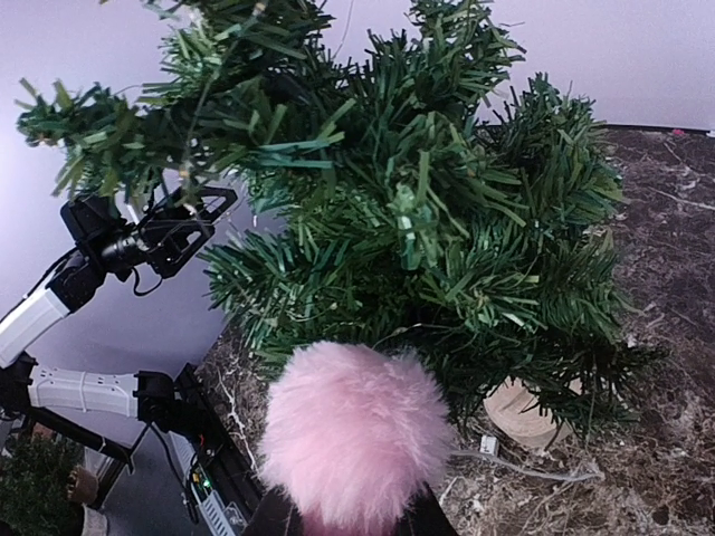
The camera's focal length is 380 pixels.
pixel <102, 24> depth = 0.56 m.
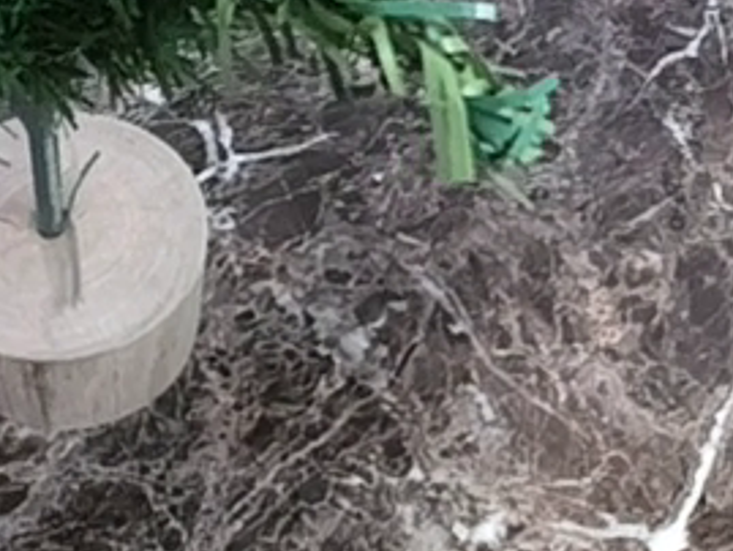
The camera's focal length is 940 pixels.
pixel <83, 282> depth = 0.26 m.
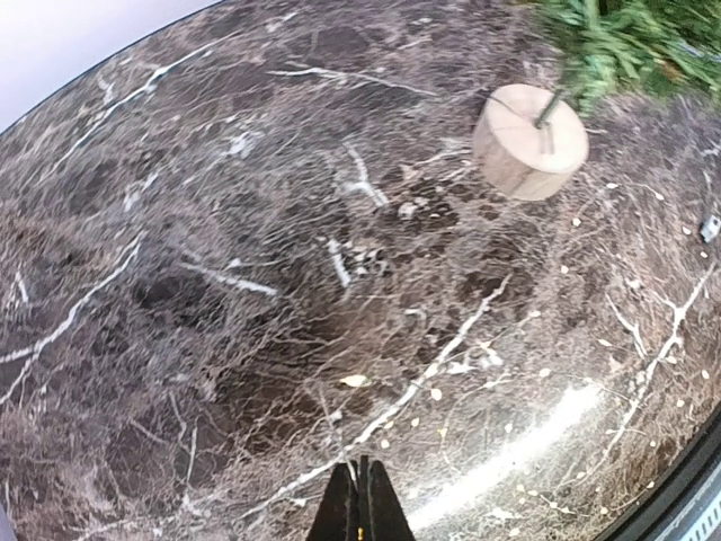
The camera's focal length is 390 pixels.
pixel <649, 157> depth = 0.33 m.
